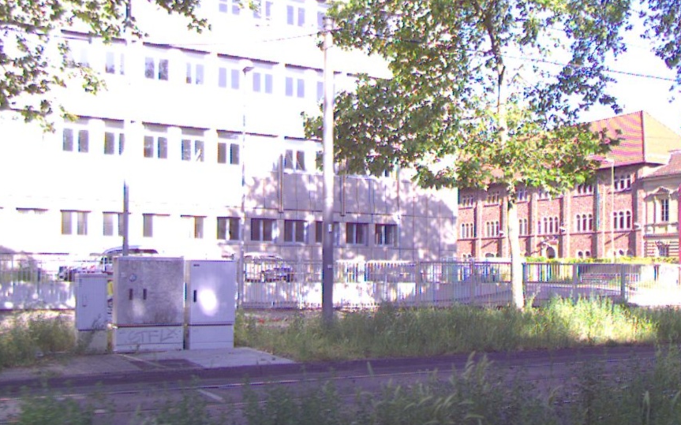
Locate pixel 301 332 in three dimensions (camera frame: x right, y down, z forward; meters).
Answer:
(-0.61, 1.81, 12.12)

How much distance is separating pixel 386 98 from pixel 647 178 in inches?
2353

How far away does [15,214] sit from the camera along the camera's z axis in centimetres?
4341

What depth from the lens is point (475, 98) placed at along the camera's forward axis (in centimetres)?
1919

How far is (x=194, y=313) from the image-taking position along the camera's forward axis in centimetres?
1319

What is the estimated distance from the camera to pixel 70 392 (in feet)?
29.9

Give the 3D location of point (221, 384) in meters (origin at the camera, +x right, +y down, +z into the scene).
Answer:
(-1.53, 2.12, 9.83)

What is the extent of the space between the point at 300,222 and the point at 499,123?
33.8 metres

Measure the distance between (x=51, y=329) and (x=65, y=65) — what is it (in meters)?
5.54

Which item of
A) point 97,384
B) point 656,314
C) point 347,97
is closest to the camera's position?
point 97,384

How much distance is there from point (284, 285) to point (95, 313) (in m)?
22.9

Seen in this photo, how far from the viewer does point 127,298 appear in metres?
12.7

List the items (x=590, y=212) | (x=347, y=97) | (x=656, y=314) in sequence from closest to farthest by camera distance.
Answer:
(x=656, y=314)
(x=347, y=97)
(x=590, y=212)

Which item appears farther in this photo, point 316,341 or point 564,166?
point 564,166

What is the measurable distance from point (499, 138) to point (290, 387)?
10.4 m

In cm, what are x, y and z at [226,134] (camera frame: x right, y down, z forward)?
(-732, -475, 4981)

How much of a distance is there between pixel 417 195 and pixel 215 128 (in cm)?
1580

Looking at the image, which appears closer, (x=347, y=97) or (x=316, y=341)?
(x=316, y=341)

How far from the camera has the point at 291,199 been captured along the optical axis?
51.4m

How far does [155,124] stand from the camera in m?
47.5

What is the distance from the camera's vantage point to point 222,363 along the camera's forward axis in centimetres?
1115

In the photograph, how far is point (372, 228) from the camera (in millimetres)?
54571

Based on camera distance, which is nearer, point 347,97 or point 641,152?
point 347,97
